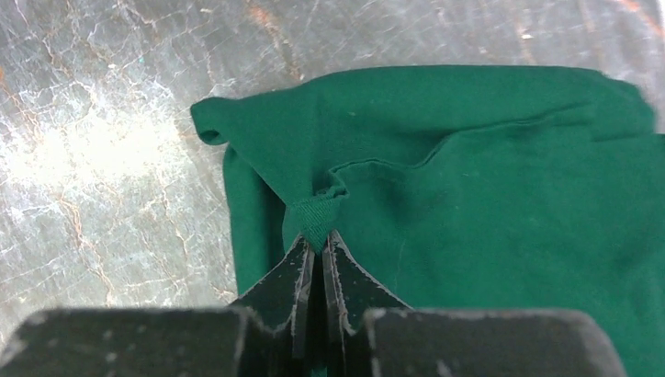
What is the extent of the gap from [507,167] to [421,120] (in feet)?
0.219

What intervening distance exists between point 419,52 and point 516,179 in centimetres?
12.4

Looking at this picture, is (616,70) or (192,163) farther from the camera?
(616,70)

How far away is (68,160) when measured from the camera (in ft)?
0.797

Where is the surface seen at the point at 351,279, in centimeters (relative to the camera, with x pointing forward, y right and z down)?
(9.4, 0.4, 2.2)

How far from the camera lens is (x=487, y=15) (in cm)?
32.6

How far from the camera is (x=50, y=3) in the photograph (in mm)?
245

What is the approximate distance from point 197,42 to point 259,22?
0.046 meters

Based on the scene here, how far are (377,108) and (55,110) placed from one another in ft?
0.653

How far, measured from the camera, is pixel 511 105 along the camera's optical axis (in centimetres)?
24.2

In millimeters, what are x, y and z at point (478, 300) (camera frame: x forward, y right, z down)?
(251, 92, 71)

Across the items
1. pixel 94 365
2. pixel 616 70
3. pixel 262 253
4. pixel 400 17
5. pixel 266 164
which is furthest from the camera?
pixel 616 70

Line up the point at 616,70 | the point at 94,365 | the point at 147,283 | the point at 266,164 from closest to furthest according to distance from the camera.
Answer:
the point at 94,365
the point at 266,164
the point at 147,283
the point at 616,70

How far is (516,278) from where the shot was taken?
257 mm

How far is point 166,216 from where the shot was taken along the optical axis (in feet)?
0.839

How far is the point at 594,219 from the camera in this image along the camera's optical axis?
0.842 ft

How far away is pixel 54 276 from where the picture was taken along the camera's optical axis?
23.7cm

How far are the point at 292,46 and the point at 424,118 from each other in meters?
0.114

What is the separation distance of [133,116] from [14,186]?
81 mm

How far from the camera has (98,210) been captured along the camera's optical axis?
0.246 meters

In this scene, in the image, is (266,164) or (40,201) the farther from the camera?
(40,201)

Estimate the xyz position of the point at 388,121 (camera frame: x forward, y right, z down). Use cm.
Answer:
(23.0, 3.2, -3.8)

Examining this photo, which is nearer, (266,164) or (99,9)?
(266,164)
